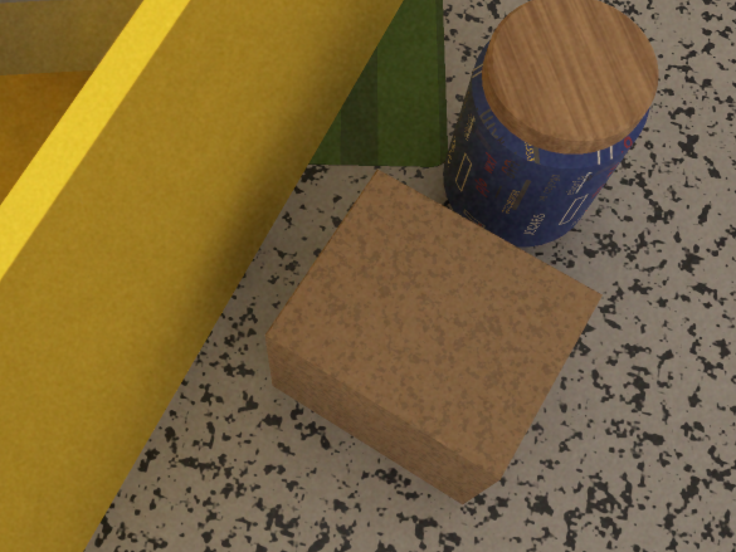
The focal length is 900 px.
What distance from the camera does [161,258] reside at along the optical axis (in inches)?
12.61

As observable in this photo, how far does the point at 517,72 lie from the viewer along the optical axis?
37.1cm

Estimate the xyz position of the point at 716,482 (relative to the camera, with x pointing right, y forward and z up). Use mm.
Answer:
(162, 432, -96)

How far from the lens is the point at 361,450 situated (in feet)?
1.396

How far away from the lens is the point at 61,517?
0.346 m

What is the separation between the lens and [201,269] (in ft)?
1.233

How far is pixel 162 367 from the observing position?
1.270 feet

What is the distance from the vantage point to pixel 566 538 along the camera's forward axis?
41.8 centimetres

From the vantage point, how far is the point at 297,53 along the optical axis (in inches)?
14.39

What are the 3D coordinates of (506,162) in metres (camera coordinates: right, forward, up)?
(0.059, 0.391, 0.048)

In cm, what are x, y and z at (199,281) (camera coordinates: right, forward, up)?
(-7.2, 38.0, -0.2)

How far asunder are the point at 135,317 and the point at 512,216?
0.191 m

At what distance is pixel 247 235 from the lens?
0.422m

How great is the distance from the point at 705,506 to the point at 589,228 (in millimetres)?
145

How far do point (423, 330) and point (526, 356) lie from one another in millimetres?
41
